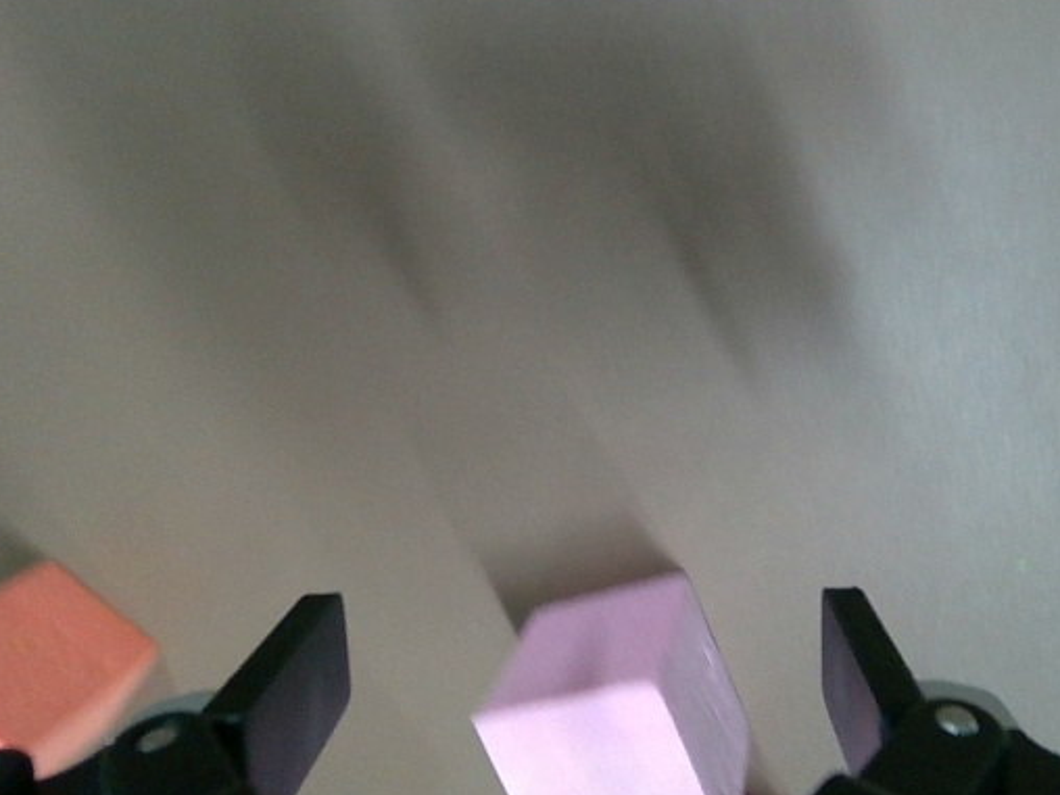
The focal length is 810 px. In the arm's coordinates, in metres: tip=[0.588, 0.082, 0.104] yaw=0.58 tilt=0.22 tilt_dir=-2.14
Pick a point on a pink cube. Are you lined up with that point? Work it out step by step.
Pink cube: at (616, 700)
Going straight down, the gripper lands at: (666, 422)
Error right in the picture: about -0.006 m
Error up in the picture: about -0.064 m
Picture right, in the arm's axes = (cos(yaw), sin(yaw)) = (cos(0.58), sin(0.58)) = (0.836, 0.548)
Picture up, in the arm's axes = (-sin(yaw), cos(yaw)) = (-0.548, 0.836)
Move = error right * picture right + error up * picture up = -0.006 * (0.836, 0.548) + (-0.064) * (-0.548, 0.836) = (0.030, -0.057) m
Target = tip + move = (0.588, 0.082) + (0.030, -0.057) = (0.618, 0.025) m
Length of the move = sqrt(0.030^2 + (-0.057)^2) = 0.064 m
Lined up (within 0.02 m)? 0.064 >= 0.02, so no
